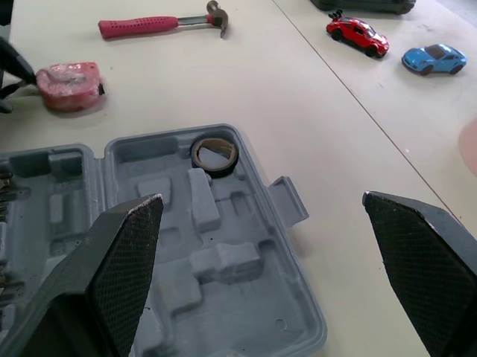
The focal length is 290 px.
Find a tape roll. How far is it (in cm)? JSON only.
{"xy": [220, 152], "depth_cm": 27.8}
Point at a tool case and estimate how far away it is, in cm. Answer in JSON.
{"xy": [231, 294], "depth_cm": 20.4}
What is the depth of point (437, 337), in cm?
6.7
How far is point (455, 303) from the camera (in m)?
0.061
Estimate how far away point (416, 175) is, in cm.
30.6
